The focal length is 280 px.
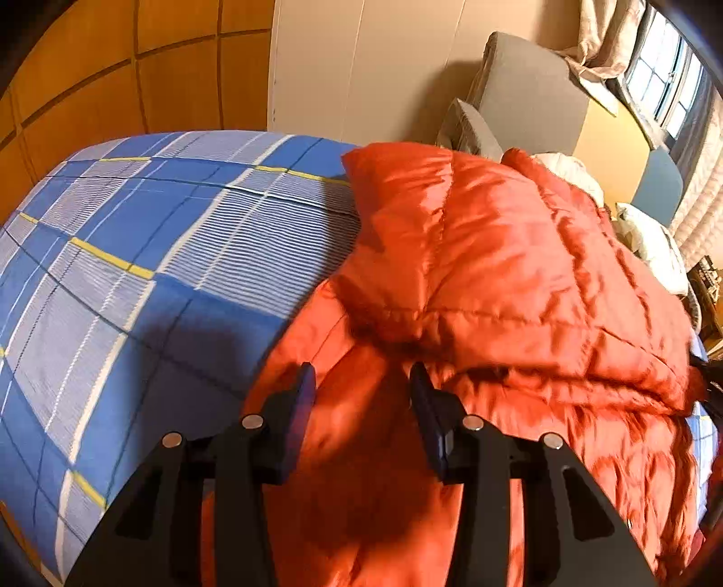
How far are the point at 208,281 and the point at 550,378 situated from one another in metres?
0.217

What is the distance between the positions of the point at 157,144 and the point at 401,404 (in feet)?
1.534

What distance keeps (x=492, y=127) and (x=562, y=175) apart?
0.921ft

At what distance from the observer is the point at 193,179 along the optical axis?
0.237 m

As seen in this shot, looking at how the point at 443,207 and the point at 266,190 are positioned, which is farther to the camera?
the point at 266,190

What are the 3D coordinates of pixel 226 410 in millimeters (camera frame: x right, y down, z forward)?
(-73, 58, 132)

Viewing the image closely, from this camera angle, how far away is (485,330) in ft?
0.372

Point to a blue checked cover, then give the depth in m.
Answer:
(149, 252), 0.179 m

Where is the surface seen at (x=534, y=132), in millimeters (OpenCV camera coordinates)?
(582, -575, 667)

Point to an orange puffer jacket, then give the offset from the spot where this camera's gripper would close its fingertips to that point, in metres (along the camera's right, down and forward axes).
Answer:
(497, 280), offset (0.063, -0.045, -0.012)

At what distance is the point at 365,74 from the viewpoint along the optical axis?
36.93 inches

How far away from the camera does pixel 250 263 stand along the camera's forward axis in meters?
0.187

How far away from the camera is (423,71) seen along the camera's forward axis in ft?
2.839

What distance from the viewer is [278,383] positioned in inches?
4.75

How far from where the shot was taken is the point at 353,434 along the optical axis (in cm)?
11.6

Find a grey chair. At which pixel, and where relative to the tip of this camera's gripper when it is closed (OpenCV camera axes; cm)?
[519,104], offset (51.6, -68.3, 49.3)

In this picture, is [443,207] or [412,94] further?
[412,94]

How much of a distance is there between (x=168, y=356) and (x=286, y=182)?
0.617 ft

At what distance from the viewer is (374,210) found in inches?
6.10

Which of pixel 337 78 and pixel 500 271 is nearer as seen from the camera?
pixel 500 271
